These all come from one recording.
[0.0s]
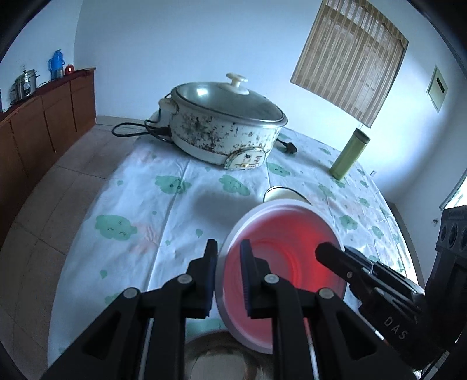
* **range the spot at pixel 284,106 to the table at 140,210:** 180.0 cm
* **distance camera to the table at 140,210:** 25.8 cm
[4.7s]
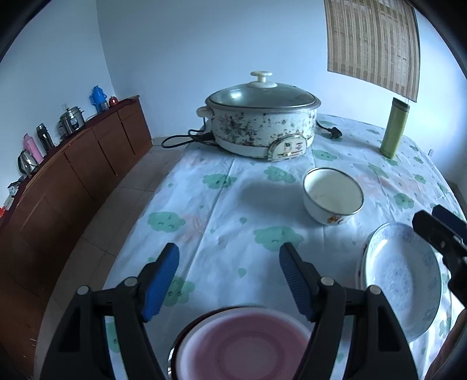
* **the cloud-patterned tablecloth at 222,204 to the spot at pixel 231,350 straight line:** 22.6 cm
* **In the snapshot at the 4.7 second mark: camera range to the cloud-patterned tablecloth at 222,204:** 30.5 cm
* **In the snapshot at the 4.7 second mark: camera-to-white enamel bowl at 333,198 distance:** 28.4 cm
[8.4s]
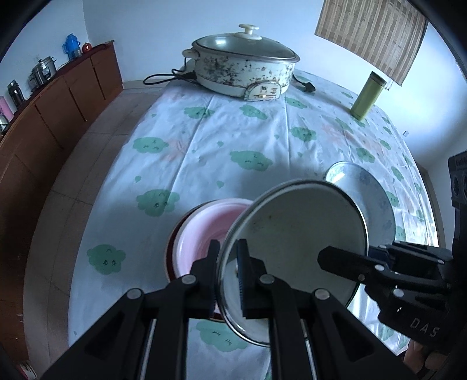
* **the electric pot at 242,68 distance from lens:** 30.1 cm
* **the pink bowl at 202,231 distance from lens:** 18.5 cm
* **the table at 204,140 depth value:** 31.1 cm
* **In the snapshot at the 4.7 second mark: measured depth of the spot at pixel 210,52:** 130.6 cm
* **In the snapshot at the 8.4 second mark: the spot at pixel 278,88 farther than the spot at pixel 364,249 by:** 26.0 cm
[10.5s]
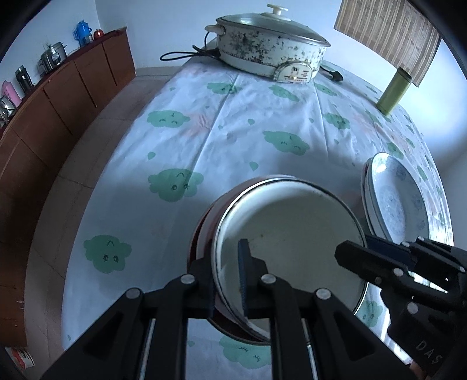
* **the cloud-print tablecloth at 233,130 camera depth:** 24.4 cm
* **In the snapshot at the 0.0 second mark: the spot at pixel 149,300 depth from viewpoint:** 6.5 cm
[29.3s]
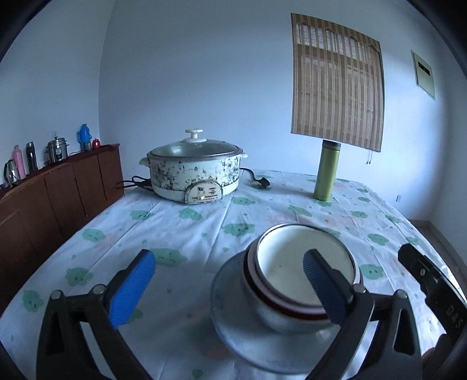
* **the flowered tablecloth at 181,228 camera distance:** 35.3 cm
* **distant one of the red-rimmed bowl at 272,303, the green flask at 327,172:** the green flask
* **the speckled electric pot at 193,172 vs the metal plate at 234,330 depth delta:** 27.7 cm
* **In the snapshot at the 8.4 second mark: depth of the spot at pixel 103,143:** 132.2 cm
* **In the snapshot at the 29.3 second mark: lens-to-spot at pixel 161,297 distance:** 20.2 cm
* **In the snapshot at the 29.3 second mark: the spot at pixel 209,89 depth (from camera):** 160.5 cm
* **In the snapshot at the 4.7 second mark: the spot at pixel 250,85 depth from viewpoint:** 36.4 cm
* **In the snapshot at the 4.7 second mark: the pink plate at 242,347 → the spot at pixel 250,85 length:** 47.7 cm
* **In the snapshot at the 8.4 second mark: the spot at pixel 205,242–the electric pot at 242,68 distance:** 34.8 cm
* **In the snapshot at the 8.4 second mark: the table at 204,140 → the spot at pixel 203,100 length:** 14.3 cm
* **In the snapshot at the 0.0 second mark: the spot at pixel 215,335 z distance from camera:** 12.9 cm
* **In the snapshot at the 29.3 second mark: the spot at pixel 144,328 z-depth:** 15.3 cm
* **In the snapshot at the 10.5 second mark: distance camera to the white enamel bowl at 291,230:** 13.5 cm
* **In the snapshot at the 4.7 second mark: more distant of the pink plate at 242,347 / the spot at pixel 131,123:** the spot at pixel 131,123
